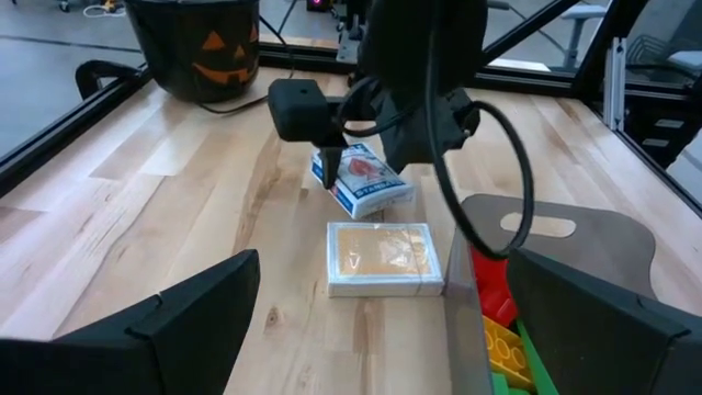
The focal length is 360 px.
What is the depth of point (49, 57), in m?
2.466
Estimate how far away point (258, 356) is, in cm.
24.0
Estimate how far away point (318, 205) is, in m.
0.359
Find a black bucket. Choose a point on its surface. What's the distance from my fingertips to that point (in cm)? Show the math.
Where the fingertips would meet: pixel (387, 262), depth ≈ 11.0 cm
Black bucket: pixel (195, 33), depth ≈ 42.2 cm
Ahead = object depth − fingertip depth = 42.2 − 11.0 = 31.2 cm
Right of the fingertips ≈ -20.0 cm
Down from the fingertips ≈ -21.9 cm
Straight-line distance = √(ahead² + right² + down²) = √(31.2² + (-20.0)² + (-21.9)²) = 43.0 cm
